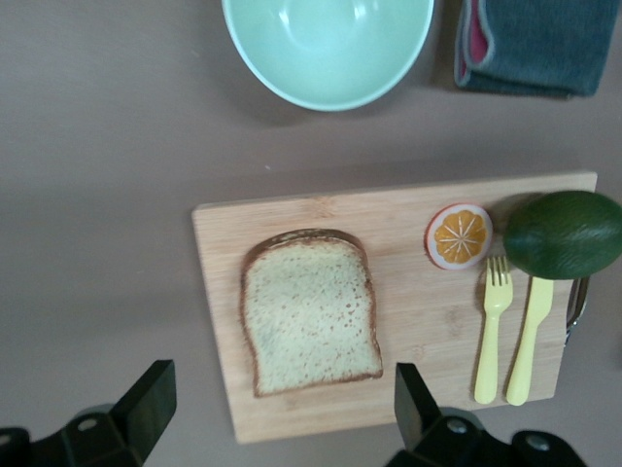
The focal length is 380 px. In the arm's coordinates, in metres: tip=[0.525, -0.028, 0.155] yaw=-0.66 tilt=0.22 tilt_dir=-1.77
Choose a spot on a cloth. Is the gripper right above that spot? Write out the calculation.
Cloth: at (545, 48)
Going straight down, the gripper lands at: (279, 254)
Gap right in the image ≈ 0.188 m
Gap up in the image ≈ 0.149 m
Image right, in the arm's axes = (cos(yaw), sin(yaw)) = (cos(-0.66), sin(-0.66)) = (0.790, -0.613)
Image up, in the arm's axes = (-sin(yaw), cos(yaw)) = (0.613, 0.790)
Move = gap right × image right + gap up × image up = 0.188 × (0.790, -0.613) + 0.149 × (0.613, 0.790) = (0.240, 0.002) m
New position = tip + move = (0.525, -0.028) + (0.240, 0.002) = (0.765, -0.026) m
Distance to move = √(0.240² + 0.002²) = 0.240 m
Lined up (within 0.02 m)? 0.240 ≥ 0.02, so no
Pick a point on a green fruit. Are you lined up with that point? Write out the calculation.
Green fruit: at (562, 235)
Going straight down, the gripper lands at: (279, 254)
Gap right in the image ≈ 0.197 m
Gap up in the image ≈ 0.024 m
Image right, in the arm's axes = (cos(yaw), sin(yaw)) = (cos(-0.66), sin(-0.66)) = (0.790, -0.613)
Image up, in the arm's axes = (-sin(yaw), cos(yaw)) = (0.613, 0.790)
Move = gap right × image right + gap up × image up = 0.197 × (0.790, -0.613) + 0.024 × (0.613, 0.790) = (0.170, -0.102) m
New position = tip + move = (0.525, -0.028) + (0.170, -0.102) = (0.695, -0.130) m
Distance to move = √(0.170² + (-0.102)²) = 0.198 m
Lined up (within 0.02 m)? 0.198 ≥ 0.02, so no
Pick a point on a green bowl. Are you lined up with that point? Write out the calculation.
Green bowl: at (327, 53)
Going straight down, the gripper lands at: (279, 254)
Gap right in the image ≈ 0.038 m
Gap up in the image ≈ 0.146 m
Image right, in the arm's axes = (cos(yaw), sin(yaw)) = (cos(-0.66), sin(-0.66)) = (0.790, -0.613)
Image up, in the arm's axes = (-sin(yaw), cos(yaw)) = (0.613, 0.790)
Move = gap right × image right + gap up × image up = 0.038 × (0.790, -0.613) + 0.146 × (0.613, 0.790) = (0.120, 0.092) m
New position = tip + move = (0.525, -0.028) + (0.120, 0.092) = (0.645, 0.064) m
Distance to move = √(0.120² + 0.092²) = 0.151 m
Lined up (within 0.02 m)? 0.151 ≥ 0.02, so no
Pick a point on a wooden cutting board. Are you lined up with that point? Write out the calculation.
Wooden cutting board: at (431, 313)
Going straight down, the gripper lands at: (279, 254)
Gap right in the image ≈ 0.133 m
Gap up in the image ≈ -0.065 m
Image right, in the arm's axes = (cos(yaw), sin(yaw)) = (cos(-0.66), sin(-0.66)) = (0.790, -0.613)
Image up, in the arm's axes = (-sin(yaw), cos(yaw)) = (0.613, 0.790)
Move = gap right × image right + gap up × image up = 0.133 × (0.790, -0.613) + (-0.065) × (0.613, 0.790) = (0.065, -0.133) m
New position = tip + move = (0.525, -0.028) + (0.065, -0.133) = (0.590, -0.161) m
Distance to move = √(0.065² + (-0.133)²) = 0.148 m
Lined up (within 0.02 m)? 0.148 ≥ 0.02, so no
